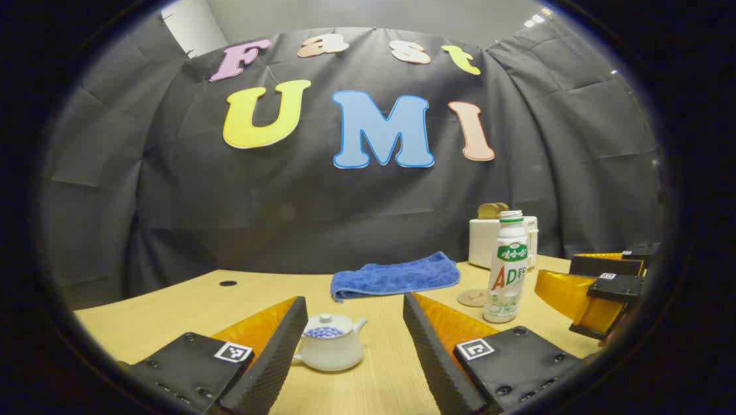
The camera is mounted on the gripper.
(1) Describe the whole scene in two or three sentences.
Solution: A light wooden table stands in front of a black cloth backdrop decorated with colourful letters. On the table are several household items, including a teapot, a folded cloth, a bottle and a toaster. Black and orange gripper fingers reach in from the bottom of the view, and another similar gripper part is visible at the right.
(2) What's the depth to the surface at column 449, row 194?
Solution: 704 mm
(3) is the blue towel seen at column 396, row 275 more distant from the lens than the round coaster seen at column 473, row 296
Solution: Yes
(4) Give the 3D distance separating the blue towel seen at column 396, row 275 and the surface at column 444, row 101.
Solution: 744 mm
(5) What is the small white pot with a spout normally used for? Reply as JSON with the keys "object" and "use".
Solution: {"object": "teapot", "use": "brewing and pouring tea"}
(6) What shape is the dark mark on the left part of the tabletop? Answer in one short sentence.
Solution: It is a small oval.
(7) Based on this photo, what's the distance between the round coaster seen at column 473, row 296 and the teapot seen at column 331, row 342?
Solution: 323 mm
